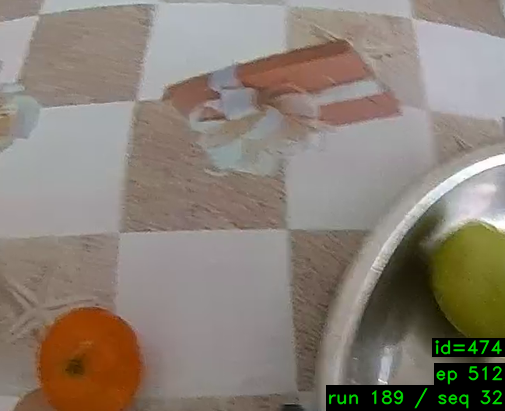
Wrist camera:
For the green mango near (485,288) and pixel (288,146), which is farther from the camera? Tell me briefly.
The farther one is pixel (288,146).
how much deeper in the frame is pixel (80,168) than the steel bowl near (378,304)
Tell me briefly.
That's about 4.0 cm.
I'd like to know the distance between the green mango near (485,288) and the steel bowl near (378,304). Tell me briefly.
~3.7 cm
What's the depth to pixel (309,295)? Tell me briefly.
Pixel (309,295) sits about 17.1 cm away.
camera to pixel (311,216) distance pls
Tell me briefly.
That's 18.4 cm.
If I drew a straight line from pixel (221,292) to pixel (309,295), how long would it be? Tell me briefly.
Straight line: 3.2 cm.
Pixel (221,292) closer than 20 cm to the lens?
yes
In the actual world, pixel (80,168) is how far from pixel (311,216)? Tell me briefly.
That's roughly 9.7 cm.
